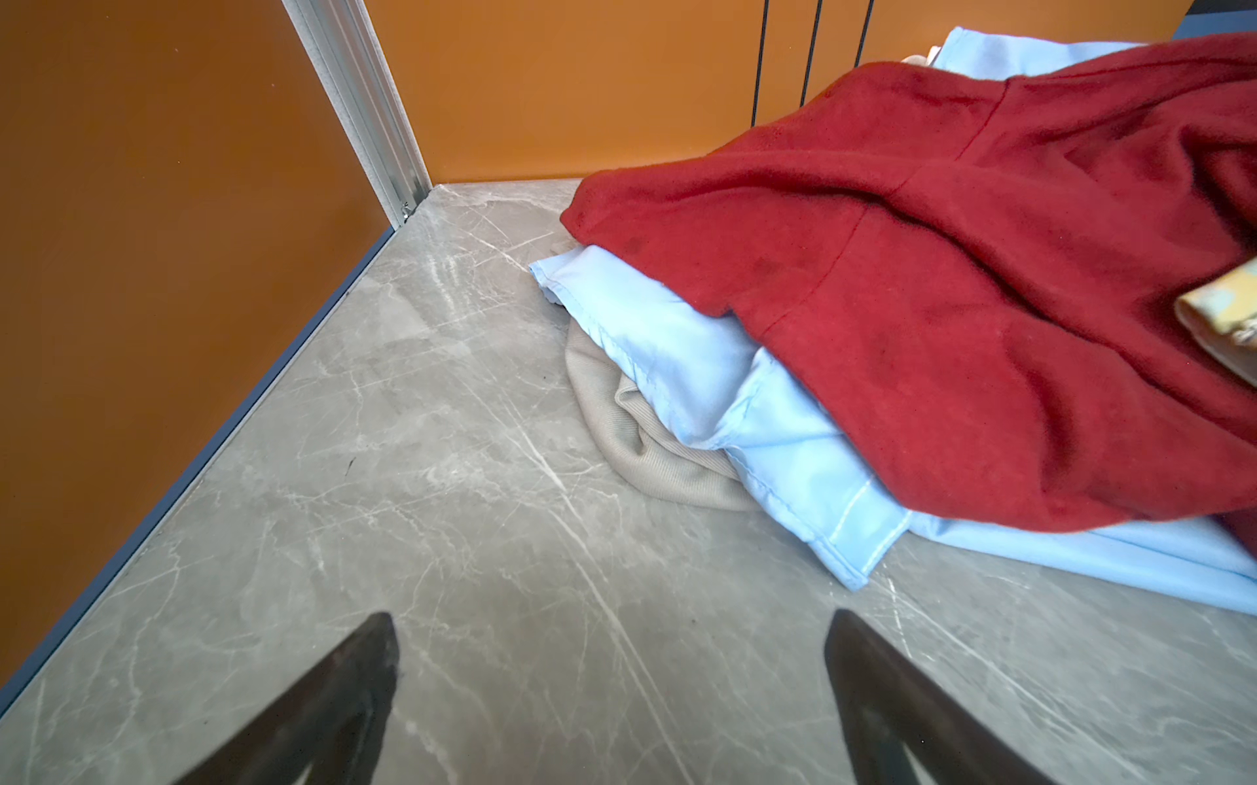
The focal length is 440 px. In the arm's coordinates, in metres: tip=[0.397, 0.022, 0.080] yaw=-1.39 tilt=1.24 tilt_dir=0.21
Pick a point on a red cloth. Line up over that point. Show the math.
Red cloth: pixel (953, 238)
Where the gripper would land: (630, 707)
Error right in the picture ≈ 0.136 m
Error up in the picture ≈ 0.126 m
Picture right, in the arm's axes = (cos(yaw), sin(yaw)) = (cos(-1.39), sin(-1.39)) = (0.180, -0.984)
Picture up, in the arm's axes = (-sin(yaw), cos(yaw)) = (0.984, 0.180)
Move = error right × picture right + error up × picture up = 0.136 × (0.180, -0.984) + 0.126 × (0.984, 0.180) = (0.148, -0.111) m
New position = tip + move = (0.397, 0.022) + (0.148, -0.111) = (0.545, -0.089) m
Distance to move = √(0.148² + (-0.111)²) = 0.185 m
Already lined up (within 0.02 m)? 0.185 ≥ 0.02, so no
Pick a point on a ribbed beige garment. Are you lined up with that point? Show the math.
Ribbed beige garment: pixel (674, 472)
Where the gripper would land: (630, 707)
Error right in the picture ≈ 0.022 m
Error up in the picture ≈ 0.070 m
Picture right, in the arm's axes = (cos(yaw), sin(yaw)) = (cos(-1.39), sin(-1.39)) = (0.180, -0.984)
Picture up, in the arm's axes = (-sin(yaw), cos(yaw)) = (0.984, 0.180)
Move = error right × picture right + error up × picture up = 0.022 × (0.180, -0.984) + 0.070 × (0.984, 0.180) = (0.073, -0.009) m
New position = tip + move = (0.397, 0.022) + (0.073, -0.009) = (0.470, 0.013) m
Distance to move = √(0.073² + (-0.009)²) = 0.074 m
Lined up (within 0.02 m)? 0.074 ≥ 0.02, so no
